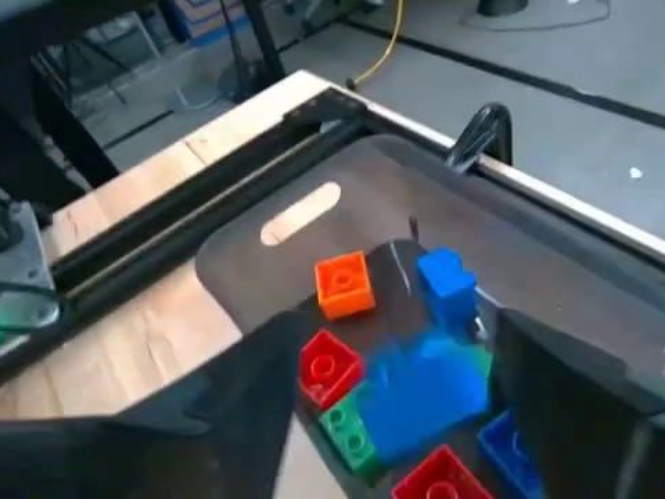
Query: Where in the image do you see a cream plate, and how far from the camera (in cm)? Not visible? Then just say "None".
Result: None
Query: So how far away from us is the spot at pixel (227, 448) in this picture? Reply in plain English.
Result: 6.3 cm from the camera.
Query: The red block at (329, 363) or the spot at pixel (626, 185): which one is farther away from the camera? Reply in plain English. Not visible? Then just say "None".
Result: Farther: the spot at pixel (626, 185)
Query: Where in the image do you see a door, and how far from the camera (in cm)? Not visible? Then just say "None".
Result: None
